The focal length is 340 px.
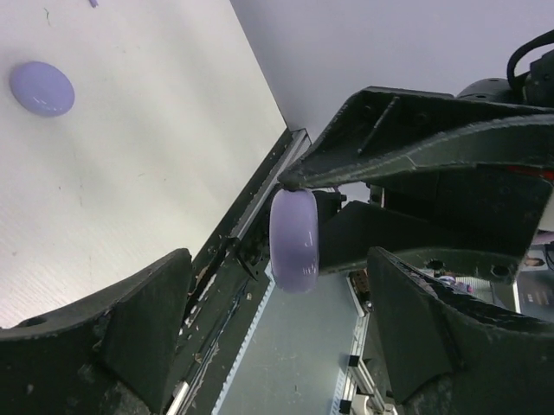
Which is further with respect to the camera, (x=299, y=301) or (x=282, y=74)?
(x=282, y=74)

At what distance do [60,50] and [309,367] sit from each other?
64.7cm

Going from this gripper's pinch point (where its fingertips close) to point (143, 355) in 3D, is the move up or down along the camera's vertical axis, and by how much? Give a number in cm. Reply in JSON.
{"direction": "down", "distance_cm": 2.1}

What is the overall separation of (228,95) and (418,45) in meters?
0.368

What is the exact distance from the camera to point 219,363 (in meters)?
0.462

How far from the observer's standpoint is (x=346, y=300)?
2.924 ft

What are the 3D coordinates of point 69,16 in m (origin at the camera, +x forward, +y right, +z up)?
(0.349, -0.222, 0.199)

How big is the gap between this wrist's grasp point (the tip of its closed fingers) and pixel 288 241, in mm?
16

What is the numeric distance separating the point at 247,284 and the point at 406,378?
1.502 feet

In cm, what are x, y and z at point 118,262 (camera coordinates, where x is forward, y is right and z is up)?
(36.0, -17.6, -6.0)

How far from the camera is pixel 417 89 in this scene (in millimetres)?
675

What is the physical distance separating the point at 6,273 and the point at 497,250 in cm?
35.4

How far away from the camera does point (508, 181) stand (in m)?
0.164

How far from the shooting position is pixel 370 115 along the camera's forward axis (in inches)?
7.28

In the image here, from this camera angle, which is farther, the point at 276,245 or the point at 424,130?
the point at 424,130

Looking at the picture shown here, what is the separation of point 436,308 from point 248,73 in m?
0.628

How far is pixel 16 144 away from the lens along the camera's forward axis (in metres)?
0.293

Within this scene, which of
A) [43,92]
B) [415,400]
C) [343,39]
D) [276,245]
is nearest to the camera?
[415,400]

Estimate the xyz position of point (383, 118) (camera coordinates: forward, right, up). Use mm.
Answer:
(168, 51, 44)

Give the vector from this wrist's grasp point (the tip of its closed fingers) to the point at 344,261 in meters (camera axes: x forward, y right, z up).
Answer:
(0.025, 0.035, -0.009)

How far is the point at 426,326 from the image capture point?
81 mm

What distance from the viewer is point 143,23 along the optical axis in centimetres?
43.3

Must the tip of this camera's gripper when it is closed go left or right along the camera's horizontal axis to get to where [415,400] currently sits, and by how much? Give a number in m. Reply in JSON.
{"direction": "right", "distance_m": 0.038}

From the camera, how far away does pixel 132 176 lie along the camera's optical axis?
0.390 m

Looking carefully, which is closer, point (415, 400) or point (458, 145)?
point (415, 400)

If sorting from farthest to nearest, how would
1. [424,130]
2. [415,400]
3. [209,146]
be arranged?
[209,146] → [424,130] → [415,400]

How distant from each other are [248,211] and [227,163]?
9.2 centimetres
